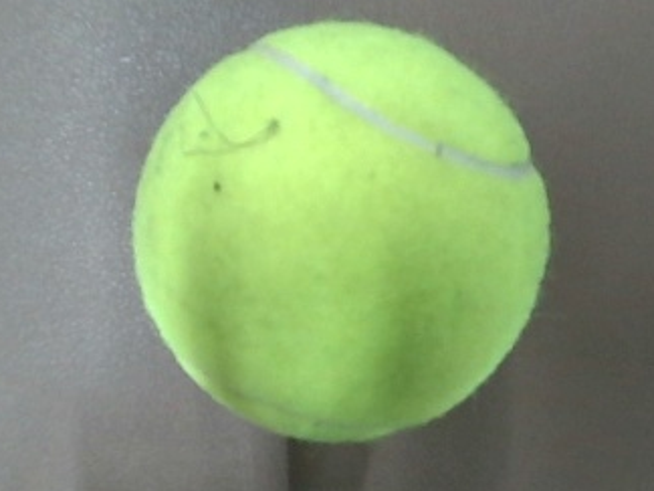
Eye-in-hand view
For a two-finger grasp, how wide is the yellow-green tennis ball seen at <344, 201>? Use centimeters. Roughly 5.9cm.
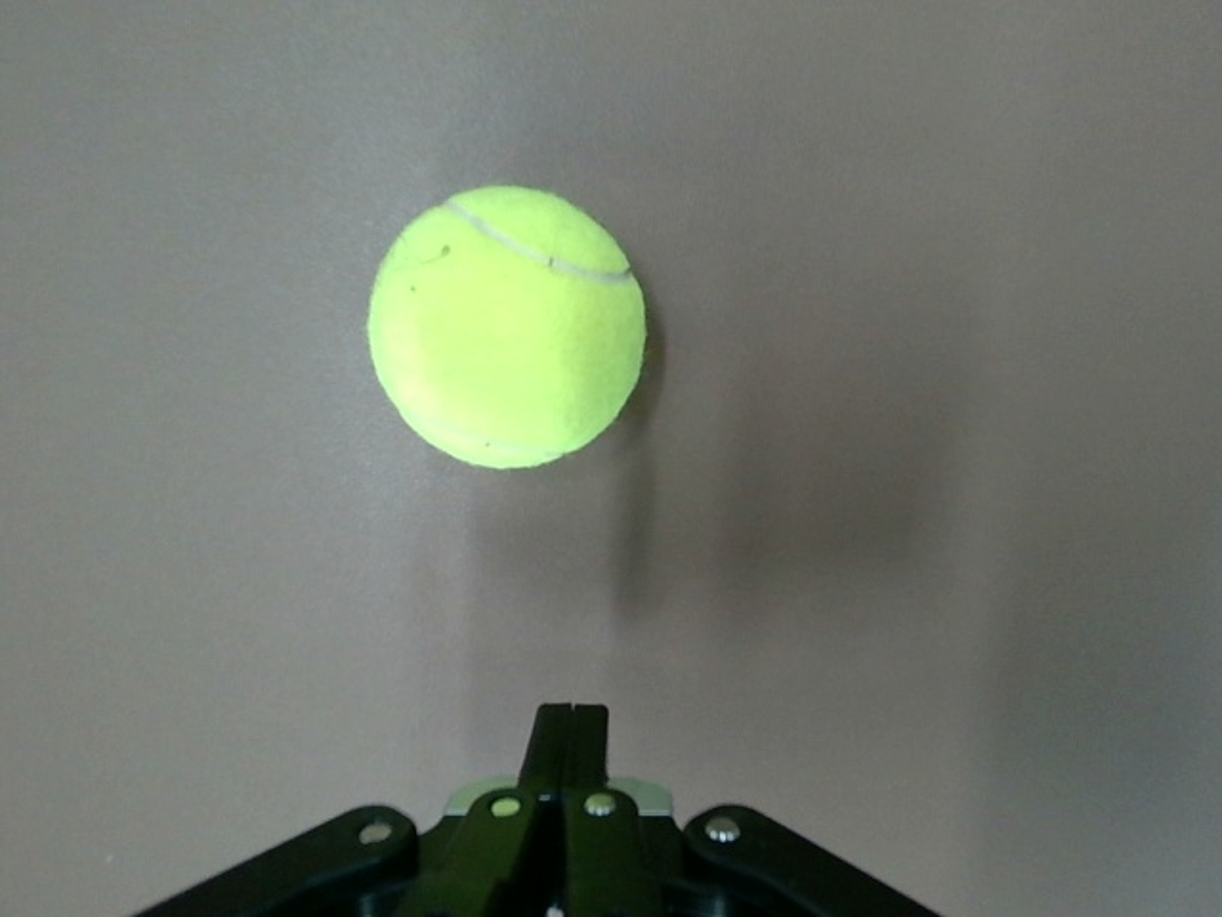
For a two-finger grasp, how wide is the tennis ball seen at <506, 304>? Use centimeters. Roughly 5.9cm.
